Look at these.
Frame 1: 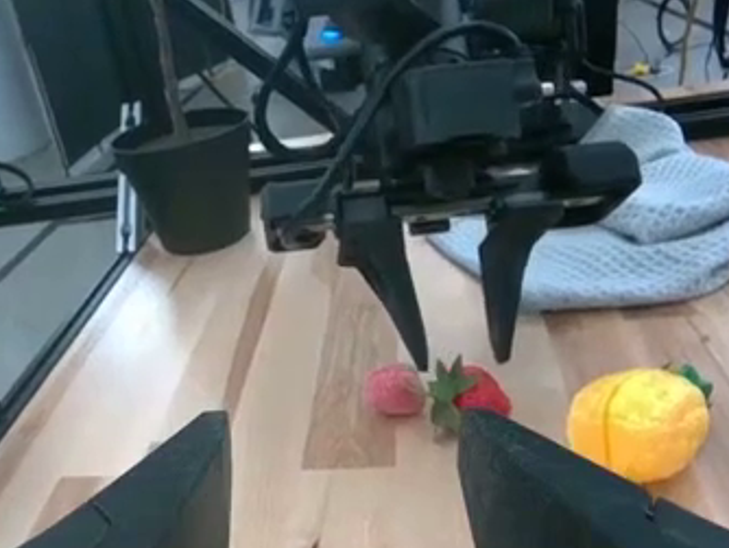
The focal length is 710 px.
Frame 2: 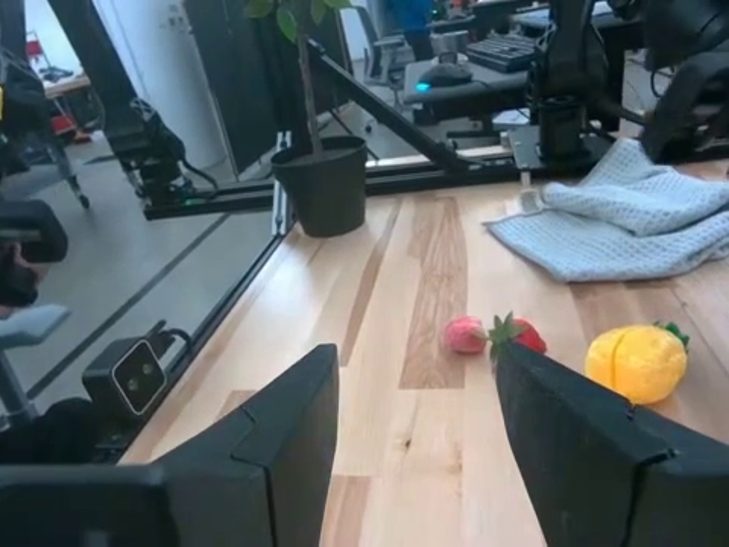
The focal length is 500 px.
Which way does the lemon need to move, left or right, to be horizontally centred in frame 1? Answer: left
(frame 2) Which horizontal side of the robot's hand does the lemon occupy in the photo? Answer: right
